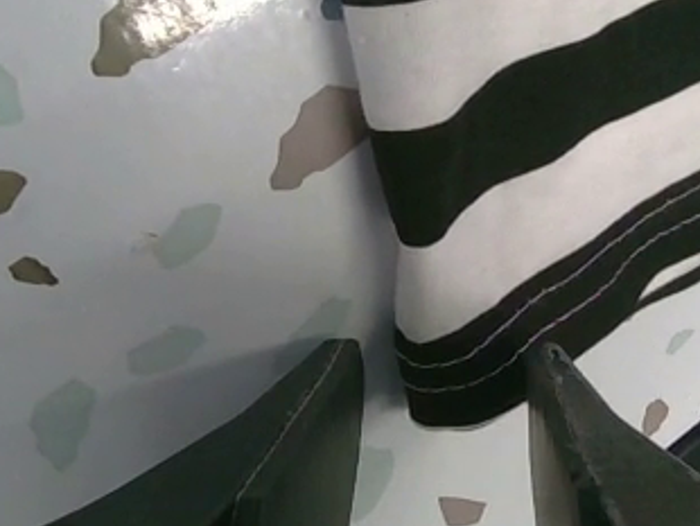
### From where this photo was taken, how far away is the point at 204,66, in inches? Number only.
4.9

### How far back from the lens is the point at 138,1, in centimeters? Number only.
11.8

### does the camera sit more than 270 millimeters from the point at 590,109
no

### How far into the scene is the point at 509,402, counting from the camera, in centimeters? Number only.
16.4

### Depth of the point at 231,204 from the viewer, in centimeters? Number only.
13.5

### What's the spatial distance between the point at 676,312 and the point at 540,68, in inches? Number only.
3.2

